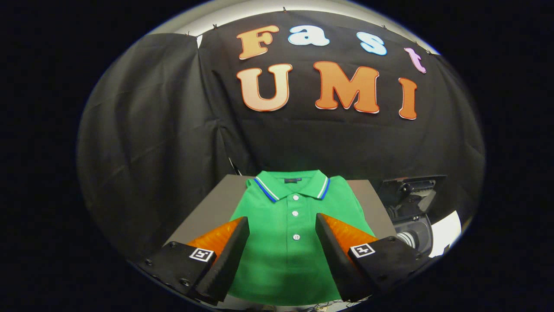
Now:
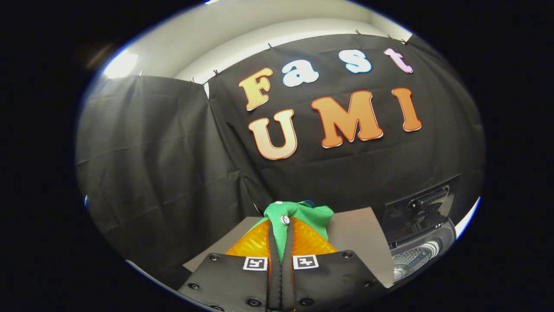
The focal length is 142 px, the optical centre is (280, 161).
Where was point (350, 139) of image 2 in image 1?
[346, 106]
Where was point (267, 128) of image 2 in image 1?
[258, 78]
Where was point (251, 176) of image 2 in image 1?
[229, 126]
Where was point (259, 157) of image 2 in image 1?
[242, 107]
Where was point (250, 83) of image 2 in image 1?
[250, 36]
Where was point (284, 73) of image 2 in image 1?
[291, 33]
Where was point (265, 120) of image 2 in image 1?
[258, 70]
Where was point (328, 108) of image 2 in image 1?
[330, 72]
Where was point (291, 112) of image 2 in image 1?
[289, 66]
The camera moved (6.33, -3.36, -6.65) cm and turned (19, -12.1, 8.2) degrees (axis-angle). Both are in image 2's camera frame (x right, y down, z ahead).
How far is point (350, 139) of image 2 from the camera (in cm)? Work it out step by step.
Match in image 1: (346, 106)
Lens distortion: too large to triangulate
Depth ≈ 74.9 cm
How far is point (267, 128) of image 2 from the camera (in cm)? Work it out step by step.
Match in image 1: (258, 78)
Lens distortion: too large to triangulate
Depth ≈ 95.3 cm
